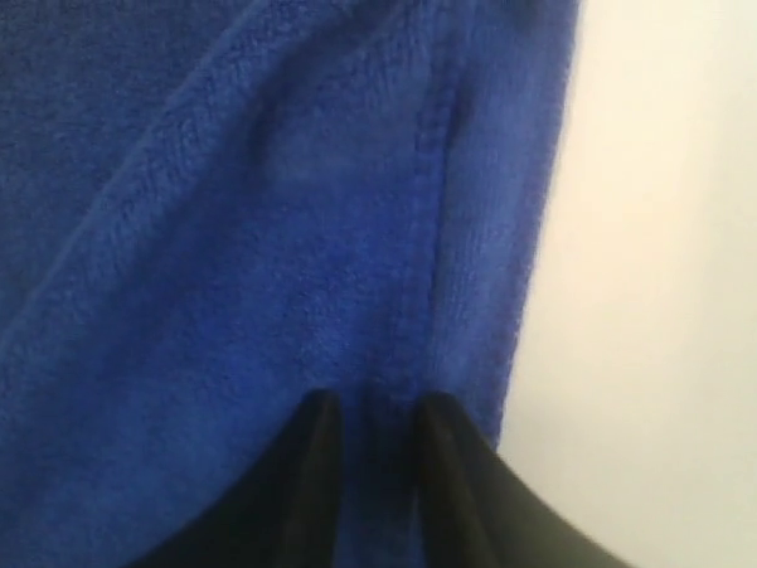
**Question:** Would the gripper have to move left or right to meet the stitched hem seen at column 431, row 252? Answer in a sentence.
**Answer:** To bring the tool in line with the stitched hem seen at column 431, row 252, nudge it right.

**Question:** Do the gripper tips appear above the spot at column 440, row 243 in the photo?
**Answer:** No.

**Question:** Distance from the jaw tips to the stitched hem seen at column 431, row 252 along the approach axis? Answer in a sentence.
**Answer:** The gripper's remaining advance to be level with the stitched hem seen at column 431, row 252 is 1.4 centimeters.

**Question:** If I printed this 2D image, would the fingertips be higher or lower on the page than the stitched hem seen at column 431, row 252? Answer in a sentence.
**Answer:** The fingertips are lower in the 2D image.

